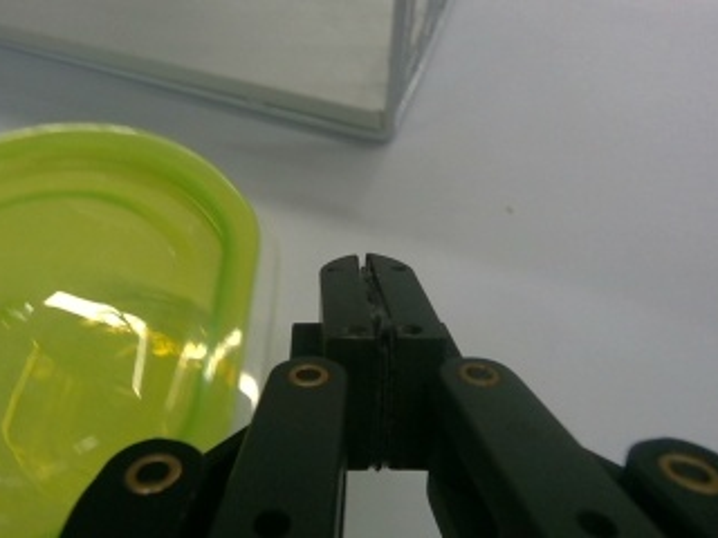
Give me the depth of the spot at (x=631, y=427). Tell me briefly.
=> Approximately 14.6 cm.
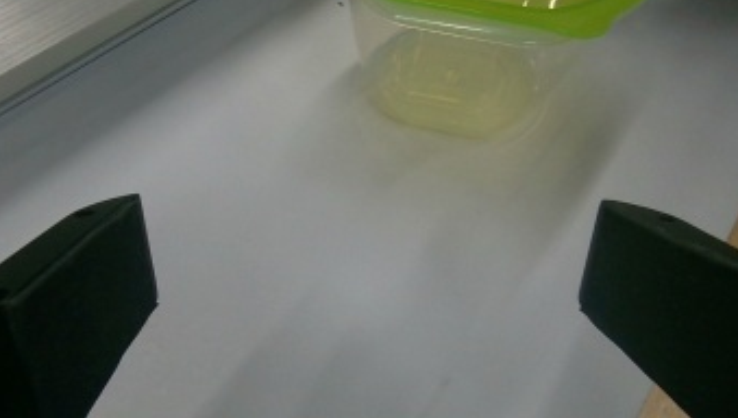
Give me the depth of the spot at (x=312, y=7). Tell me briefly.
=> Approximately 22.7 cm.
